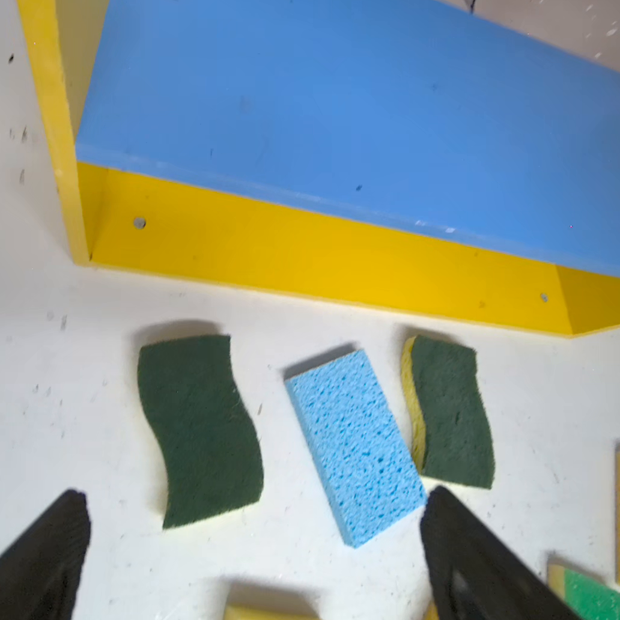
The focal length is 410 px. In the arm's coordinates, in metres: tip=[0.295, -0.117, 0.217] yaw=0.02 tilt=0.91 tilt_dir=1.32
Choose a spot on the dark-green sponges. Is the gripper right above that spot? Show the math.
Dark-green sponges: pixel (200, 428)
Where the gripper would land: (157, 473)
Error right in the picture ≈ 0.024 m
Error up in the picture ≈ 0.027 m
Picture right, in the arm's axes = (cos(yaw), sin(yaw)) = (cos(0.02), sin(0.02)) = (1.000, 0.020)
Picture up, in the arm's axes = (-sin(yaw), cos(yaw)) = (-0.020, 1.000)
Move = error right × picture right + error up × picture up = 0.024 × (1.000, 0.020) + 0.027 × (-0.020, 1.000) = (0.023, 0.027) m
Target = tip + move = (0.295, -0.117) + (0.023, 0.027) = (0.318, -0.090) m
Length of the move = √(0.023² + 0.027²) = 0.035 m
Lined up (within 0.02 m)? 0.035 ≥ 0.02, so no
